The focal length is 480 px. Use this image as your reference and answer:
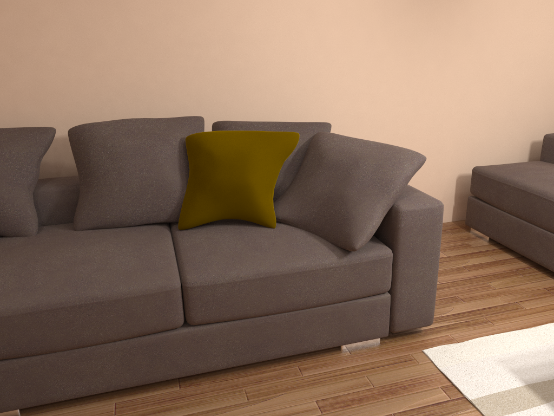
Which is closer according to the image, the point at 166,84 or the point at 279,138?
the point at 279,138

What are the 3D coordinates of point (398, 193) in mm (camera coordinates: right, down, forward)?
(588, -72, 2312)

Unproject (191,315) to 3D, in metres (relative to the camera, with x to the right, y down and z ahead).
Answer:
(-0.38, 0.48, 2.14)

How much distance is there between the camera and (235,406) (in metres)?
2.11

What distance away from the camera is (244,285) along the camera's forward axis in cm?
215

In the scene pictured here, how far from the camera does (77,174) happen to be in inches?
126

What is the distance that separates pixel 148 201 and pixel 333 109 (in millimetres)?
1610

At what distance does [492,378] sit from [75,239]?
2.15 metres

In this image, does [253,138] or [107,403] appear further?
[253,138]

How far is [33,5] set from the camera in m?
2.85

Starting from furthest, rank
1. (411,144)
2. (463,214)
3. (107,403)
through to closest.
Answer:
(463,214), (411,144), (107,403)

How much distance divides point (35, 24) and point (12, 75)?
0.34 metres

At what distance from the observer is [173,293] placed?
2078 millimetres

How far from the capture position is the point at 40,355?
6.58 ft

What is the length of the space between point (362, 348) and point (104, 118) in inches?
84.7

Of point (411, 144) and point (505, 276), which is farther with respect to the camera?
point (411, 144)

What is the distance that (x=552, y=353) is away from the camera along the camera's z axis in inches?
94.1

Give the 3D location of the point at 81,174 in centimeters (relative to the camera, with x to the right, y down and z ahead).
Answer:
(-109, -19, 269)

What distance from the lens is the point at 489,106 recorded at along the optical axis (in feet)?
12.9

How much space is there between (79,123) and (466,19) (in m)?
2.90

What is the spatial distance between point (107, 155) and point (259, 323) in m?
1.24

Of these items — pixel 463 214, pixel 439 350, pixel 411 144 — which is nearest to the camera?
pixel 439 350

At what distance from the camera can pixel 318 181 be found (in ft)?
8.23
